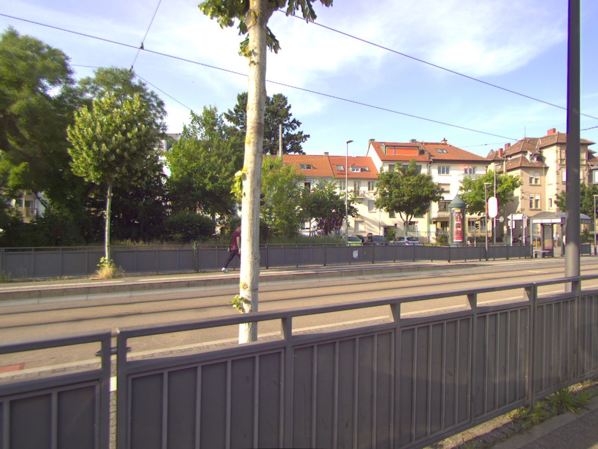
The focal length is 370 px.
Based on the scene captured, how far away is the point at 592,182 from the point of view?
7.63 m

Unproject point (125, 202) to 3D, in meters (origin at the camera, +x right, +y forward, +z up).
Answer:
(-12.16, 25.36, 1.45)

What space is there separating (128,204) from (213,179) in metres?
8.38

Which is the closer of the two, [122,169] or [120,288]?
[120,288]

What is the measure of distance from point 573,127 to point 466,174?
170ft

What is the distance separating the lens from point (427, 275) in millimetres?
13896

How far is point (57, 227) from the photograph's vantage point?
808 inches

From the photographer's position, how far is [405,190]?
46.0 m

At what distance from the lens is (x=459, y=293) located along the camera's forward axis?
9.70 metres

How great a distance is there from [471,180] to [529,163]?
19177mm

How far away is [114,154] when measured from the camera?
1103 cm

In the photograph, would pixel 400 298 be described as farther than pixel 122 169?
No

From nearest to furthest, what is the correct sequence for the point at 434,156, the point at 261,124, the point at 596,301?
the point at 261,124, the point at 596,301, the point at 434,156

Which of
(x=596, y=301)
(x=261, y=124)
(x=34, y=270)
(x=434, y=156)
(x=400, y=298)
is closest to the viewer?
(x=261, y=124)

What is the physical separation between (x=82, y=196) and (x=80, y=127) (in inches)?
593

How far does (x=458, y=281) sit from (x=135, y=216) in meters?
20.7

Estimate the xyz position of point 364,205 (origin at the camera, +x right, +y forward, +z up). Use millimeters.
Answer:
(10237, 58472, 2798)

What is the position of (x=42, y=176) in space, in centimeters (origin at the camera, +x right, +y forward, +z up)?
(-1341, 1887, 243)

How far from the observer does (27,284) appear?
28.9 ft

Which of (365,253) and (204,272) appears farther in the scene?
(365,253)

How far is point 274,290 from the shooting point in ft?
33.2

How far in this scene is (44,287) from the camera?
27.9 feet

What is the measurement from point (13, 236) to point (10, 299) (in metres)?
13.6
